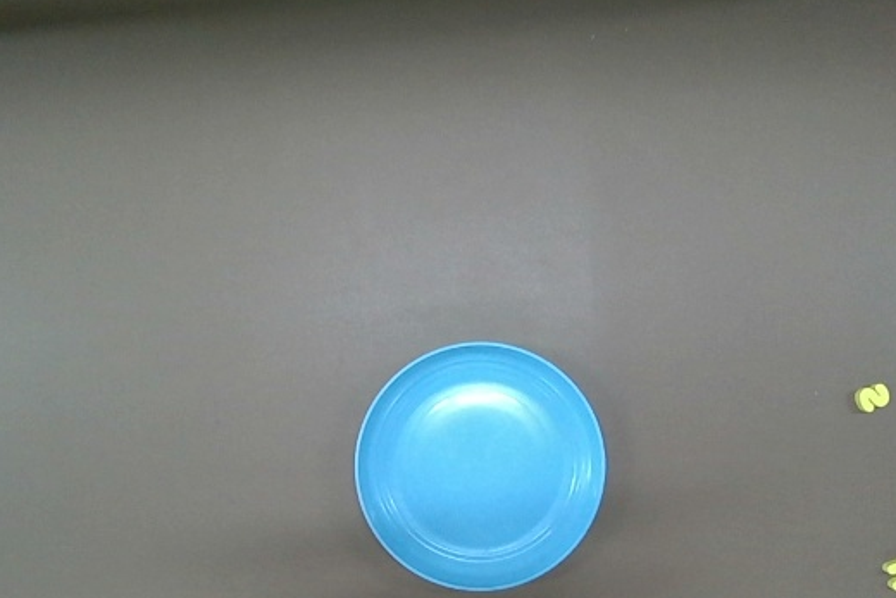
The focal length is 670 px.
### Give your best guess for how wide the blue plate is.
Roughly 0.199m

